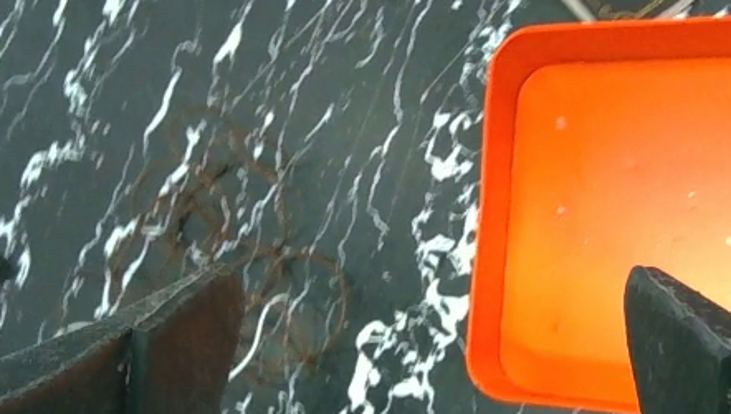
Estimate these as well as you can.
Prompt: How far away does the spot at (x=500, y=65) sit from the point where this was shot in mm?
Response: around 364 millimetres

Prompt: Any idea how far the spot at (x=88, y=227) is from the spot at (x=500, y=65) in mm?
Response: around 337 millimetres

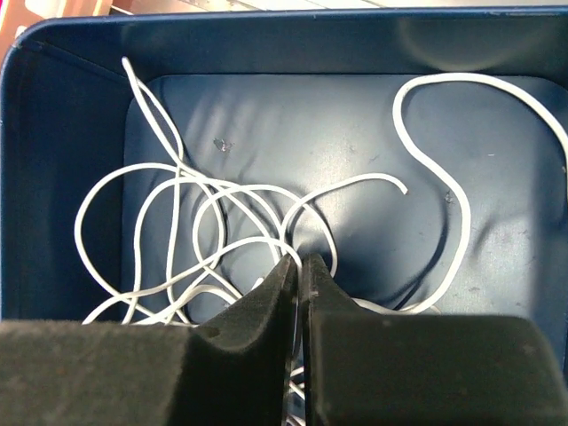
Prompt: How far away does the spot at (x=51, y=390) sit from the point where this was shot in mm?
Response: around 32 millimetres

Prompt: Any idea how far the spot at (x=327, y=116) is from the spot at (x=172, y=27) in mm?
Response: around 63 millimetres

